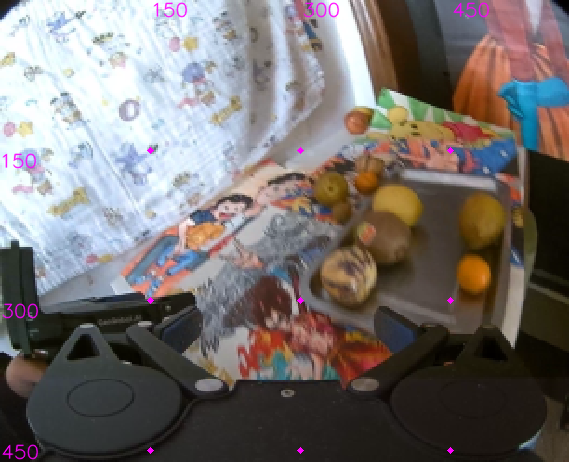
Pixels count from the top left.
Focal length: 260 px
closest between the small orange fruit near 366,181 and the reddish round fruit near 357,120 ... the small orange fruit
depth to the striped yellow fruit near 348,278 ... 226 mm
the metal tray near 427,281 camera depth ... 241 mm
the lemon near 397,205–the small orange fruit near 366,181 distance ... 107 mm
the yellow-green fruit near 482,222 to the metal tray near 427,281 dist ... 86 mm
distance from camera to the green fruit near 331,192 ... 357 mm
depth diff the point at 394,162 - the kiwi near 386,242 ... 200 mm
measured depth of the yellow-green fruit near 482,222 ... 216 mm
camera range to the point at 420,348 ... 68 mm
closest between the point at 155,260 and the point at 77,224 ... the point at 77,224
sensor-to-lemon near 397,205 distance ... 286 mm
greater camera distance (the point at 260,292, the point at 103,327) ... the point at 260,292
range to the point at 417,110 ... 567 mm
